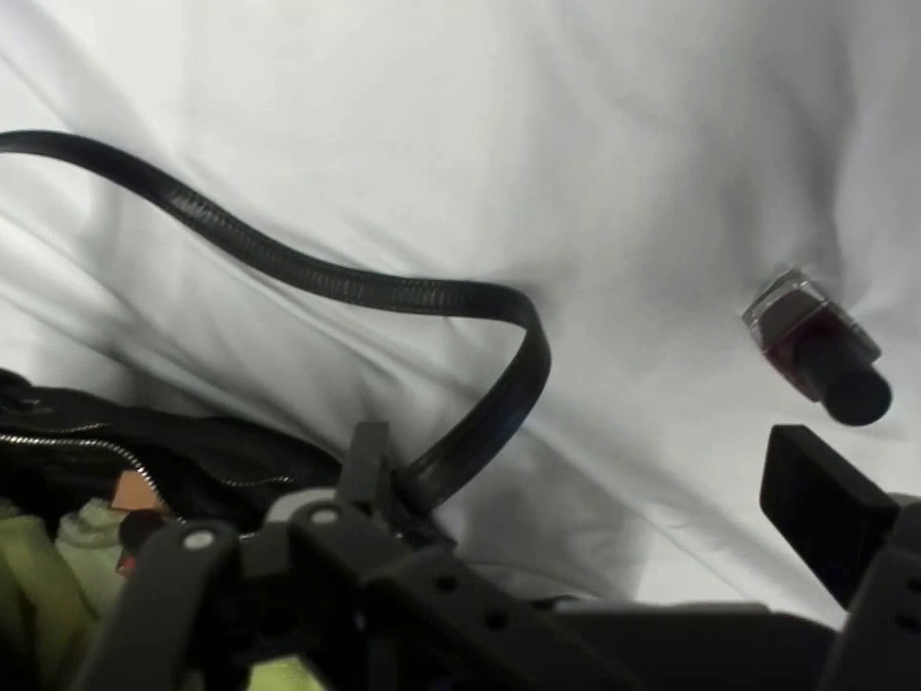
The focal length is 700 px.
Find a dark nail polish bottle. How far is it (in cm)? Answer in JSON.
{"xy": [817, 345], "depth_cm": 22.2}
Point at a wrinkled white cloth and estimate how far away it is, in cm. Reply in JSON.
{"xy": [645, 192], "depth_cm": 26.6}
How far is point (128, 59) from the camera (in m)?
0.291
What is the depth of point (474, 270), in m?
0.290
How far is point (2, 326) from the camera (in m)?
0.348
